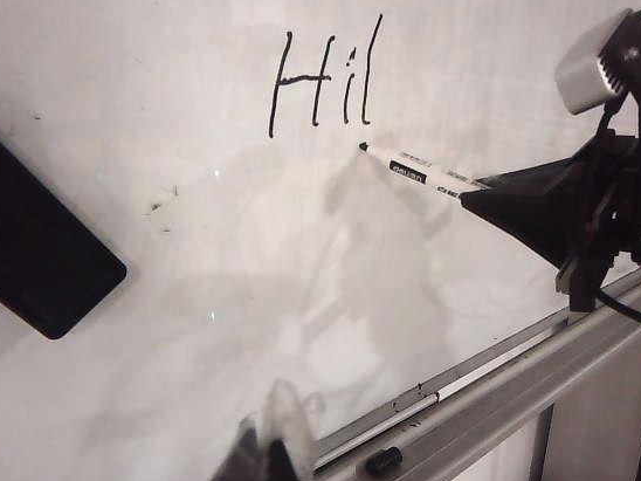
Query: Tell me: the point at (449,416) or the point at (307,123), which is nearer the camera?
Result: the point at (307,123)
Query: Tell me: the point at (344,258) or the writing seen at (324,74), which is nearer the camera?
Result: the writing seen at (324,74)
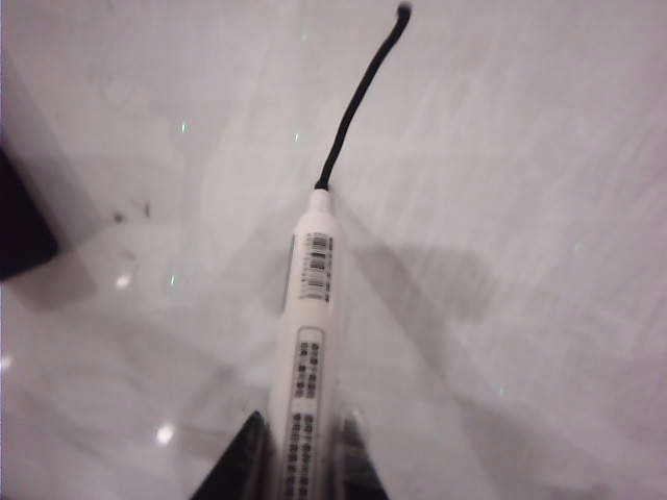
Query: Tell me: the glossy whiteboard seen at (521,208) or the marker seen at (307,314), which is nearer the camera?
Result: the marker
Query: Tell me: the point at (371,75) or the point at (603,466), which is nearer the camera?
Result: the point at (371,75)
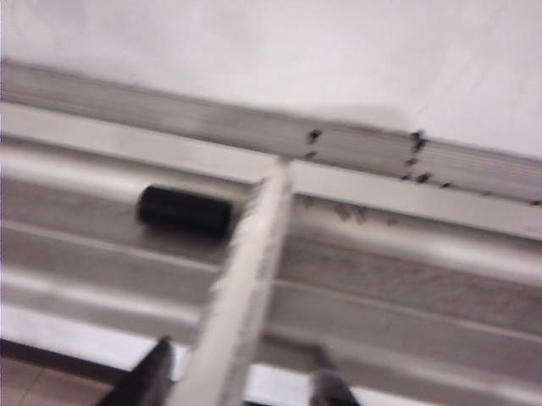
Query: Tell me: the point at (195,53) or the point at (329,370), which is nearer the camera?
Result: the point at (329,370)
Query: Tell me: the point at (71,282) or the point at (332,139), which is nearer the camera?
Result: the point at (71,282)
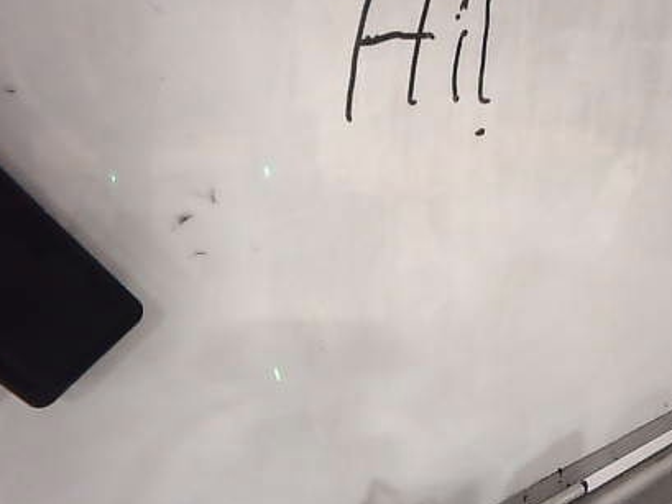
Query: Tell me: the point at (183,119) or the point at (562,27), which is nearer the camera?
Result: the point at (183,119)
